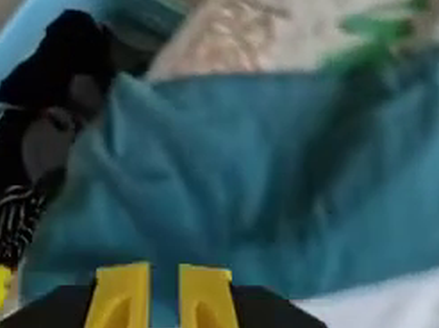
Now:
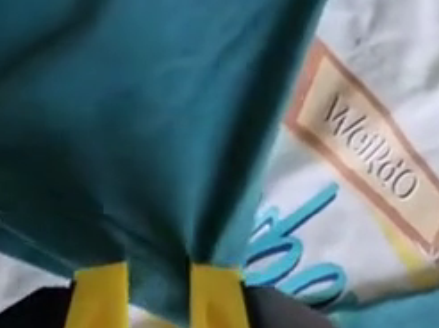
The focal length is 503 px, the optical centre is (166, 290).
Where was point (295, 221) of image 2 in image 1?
out of view
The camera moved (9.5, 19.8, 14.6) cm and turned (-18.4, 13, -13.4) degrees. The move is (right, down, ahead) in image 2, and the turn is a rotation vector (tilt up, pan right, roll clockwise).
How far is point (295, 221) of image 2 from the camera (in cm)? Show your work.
Same point in image 1: out of view, so can't triangulate
Depth ≈ 24.8 cm
